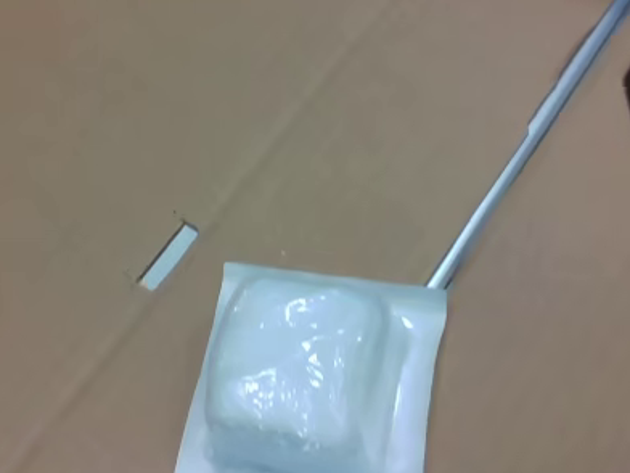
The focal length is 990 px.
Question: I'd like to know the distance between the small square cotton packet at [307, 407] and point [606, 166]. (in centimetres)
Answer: Approximately 13.7cm

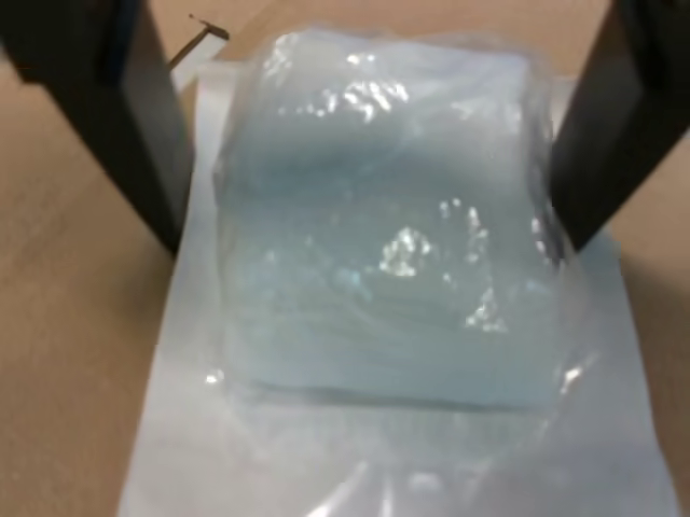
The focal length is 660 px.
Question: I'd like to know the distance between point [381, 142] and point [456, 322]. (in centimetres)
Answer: Approximately 3.1cm

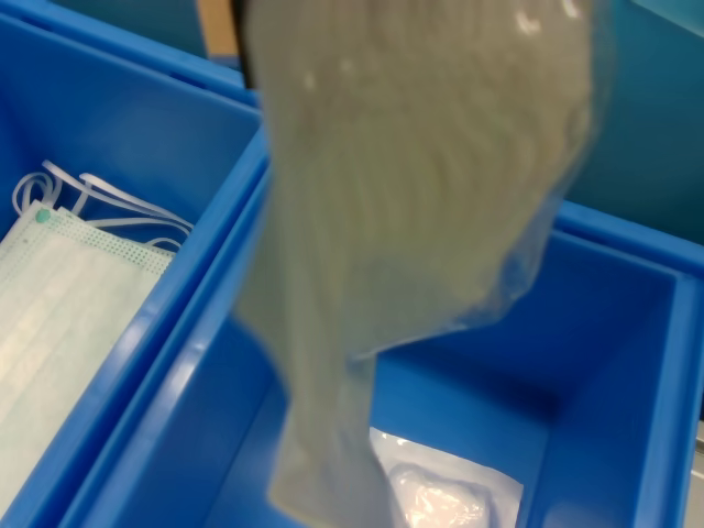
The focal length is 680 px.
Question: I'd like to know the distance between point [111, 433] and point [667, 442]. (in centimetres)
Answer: Approximately 16.0cm

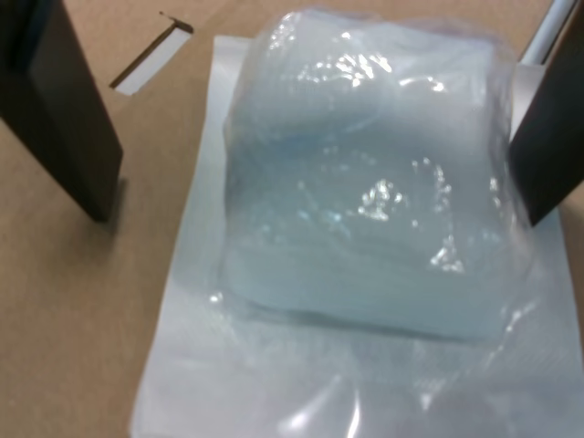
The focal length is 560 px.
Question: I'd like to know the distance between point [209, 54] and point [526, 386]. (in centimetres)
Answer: Approximately 10.6cm

